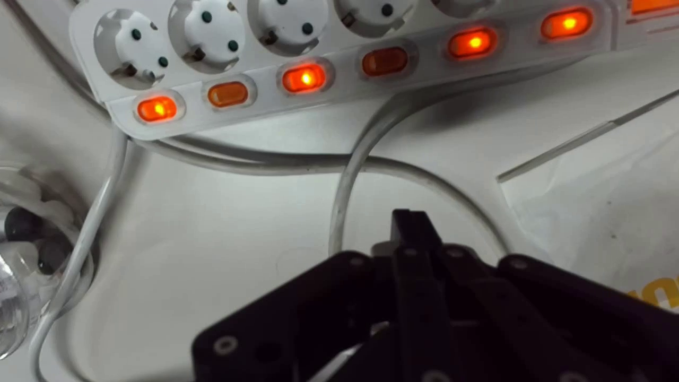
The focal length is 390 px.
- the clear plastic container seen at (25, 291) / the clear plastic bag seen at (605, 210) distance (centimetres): 37.0
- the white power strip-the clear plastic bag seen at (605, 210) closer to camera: white power strip
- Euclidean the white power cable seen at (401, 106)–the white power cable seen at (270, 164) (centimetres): 9.2
